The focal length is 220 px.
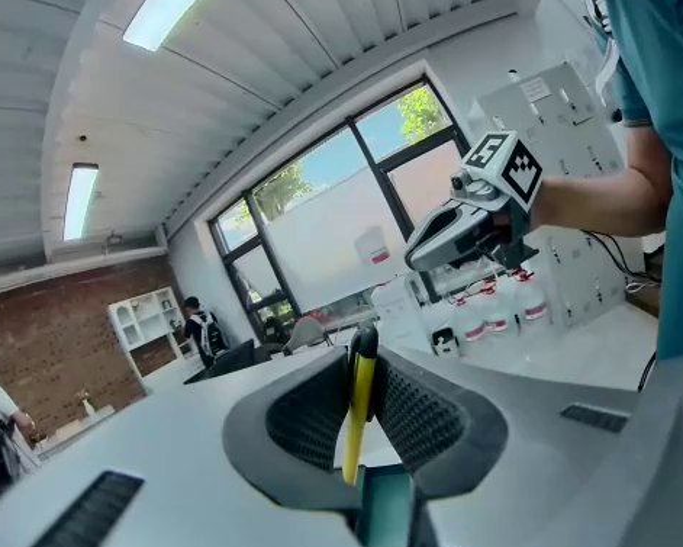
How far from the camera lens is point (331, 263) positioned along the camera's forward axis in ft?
10.41

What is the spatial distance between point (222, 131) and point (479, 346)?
3.83 meters

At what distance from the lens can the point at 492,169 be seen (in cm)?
18.4

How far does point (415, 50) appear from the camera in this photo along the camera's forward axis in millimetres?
1610

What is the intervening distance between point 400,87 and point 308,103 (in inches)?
47.73

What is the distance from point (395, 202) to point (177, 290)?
4.49 m

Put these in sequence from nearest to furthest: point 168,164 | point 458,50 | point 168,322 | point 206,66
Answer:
point 206,66 < point 458,50 < point 168,164 < point 168,322

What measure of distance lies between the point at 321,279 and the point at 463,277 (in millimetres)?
1994

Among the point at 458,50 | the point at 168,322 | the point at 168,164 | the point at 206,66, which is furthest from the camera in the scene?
the point at 168,322

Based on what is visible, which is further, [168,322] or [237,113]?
[168,322]

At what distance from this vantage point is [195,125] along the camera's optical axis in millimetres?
1852

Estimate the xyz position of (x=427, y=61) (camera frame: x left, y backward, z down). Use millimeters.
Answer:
(-928, -1664, -2369)

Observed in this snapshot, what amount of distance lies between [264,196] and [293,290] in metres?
1.59

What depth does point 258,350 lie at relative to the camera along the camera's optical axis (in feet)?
9.64

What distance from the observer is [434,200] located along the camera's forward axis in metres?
2.43

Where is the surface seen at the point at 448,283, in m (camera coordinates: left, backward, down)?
(-1.361, -2.605, 0.154)

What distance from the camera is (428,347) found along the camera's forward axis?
84.43 inches

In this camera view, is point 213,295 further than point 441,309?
Yes

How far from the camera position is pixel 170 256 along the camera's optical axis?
13.114 ft

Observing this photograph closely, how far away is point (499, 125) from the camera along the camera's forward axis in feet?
4.10

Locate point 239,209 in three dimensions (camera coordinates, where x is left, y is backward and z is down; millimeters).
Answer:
(1781, -3543, -1068)

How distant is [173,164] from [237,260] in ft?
6.41

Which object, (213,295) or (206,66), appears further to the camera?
(213,295)
